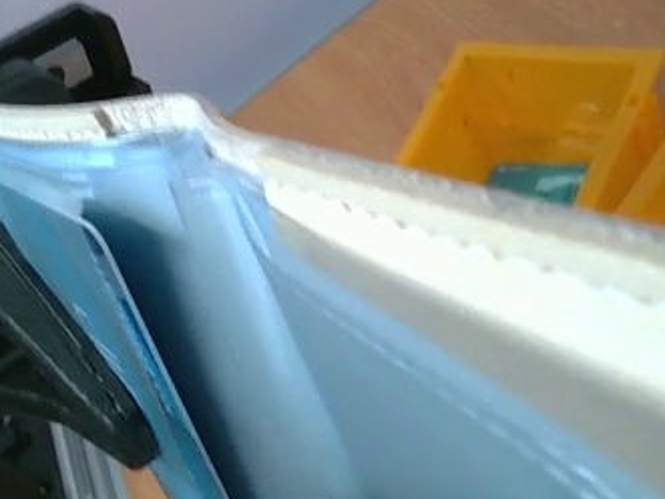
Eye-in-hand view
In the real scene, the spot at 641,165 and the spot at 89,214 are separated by 37.7 centimetres, point to point.
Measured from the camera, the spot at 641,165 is 42.9 centimetres away.
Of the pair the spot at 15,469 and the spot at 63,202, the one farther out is the spot at 15,469.
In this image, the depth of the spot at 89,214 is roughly 10.4 centimetres.
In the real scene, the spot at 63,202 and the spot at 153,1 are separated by 61.8 centimetres, point to point.
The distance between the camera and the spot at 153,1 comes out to 67.5 centimetres.
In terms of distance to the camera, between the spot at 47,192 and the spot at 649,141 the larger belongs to the spot at 649,141.
